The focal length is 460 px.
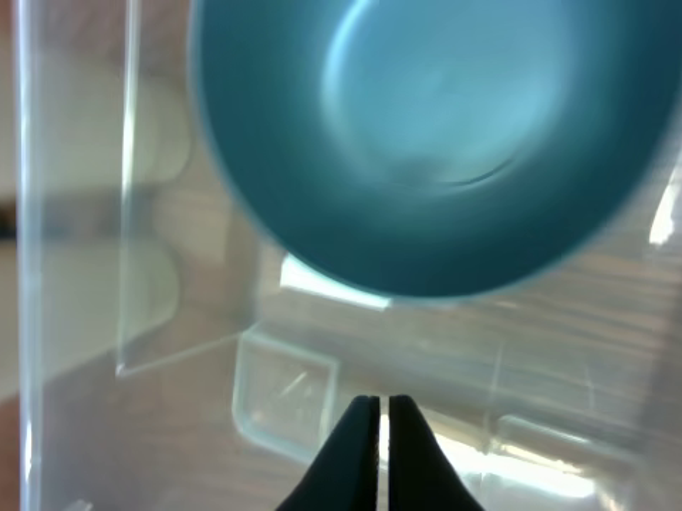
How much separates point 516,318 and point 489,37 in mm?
142

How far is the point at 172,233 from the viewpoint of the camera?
1.081ft

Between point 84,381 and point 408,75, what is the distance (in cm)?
35.3

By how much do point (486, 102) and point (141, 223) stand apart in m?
0.251

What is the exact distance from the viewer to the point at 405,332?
0.270 metres

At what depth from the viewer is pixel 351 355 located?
11.31 inches

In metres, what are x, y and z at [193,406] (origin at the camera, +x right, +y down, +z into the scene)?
(-0.108, 0.112, 0.349)

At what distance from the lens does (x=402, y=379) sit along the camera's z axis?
27.6 centimetres

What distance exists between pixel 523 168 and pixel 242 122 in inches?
5.15

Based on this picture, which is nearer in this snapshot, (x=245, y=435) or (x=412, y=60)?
(x=412, y=60)

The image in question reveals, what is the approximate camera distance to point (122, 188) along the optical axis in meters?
0.341

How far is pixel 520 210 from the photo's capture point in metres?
0.205

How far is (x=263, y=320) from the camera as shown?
31.0cm

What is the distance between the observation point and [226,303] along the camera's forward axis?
32.1 centimetres

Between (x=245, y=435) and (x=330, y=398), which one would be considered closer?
(x=330, y=398)

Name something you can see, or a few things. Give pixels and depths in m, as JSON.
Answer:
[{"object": "blue bowl", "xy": [444, 142], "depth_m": 0.224}]

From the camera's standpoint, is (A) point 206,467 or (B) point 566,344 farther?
(A) point 206,467

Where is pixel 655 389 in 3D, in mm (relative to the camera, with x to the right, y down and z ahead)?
(159, 68, 221)
